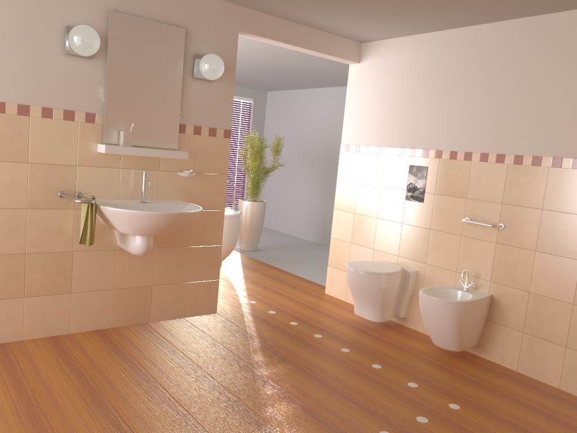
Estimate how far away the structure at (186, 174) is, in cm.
346.3
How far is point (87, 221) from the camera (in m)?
2.930
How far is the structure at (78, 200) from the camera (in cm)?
292.5
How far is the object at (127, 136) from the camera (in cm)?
313.2
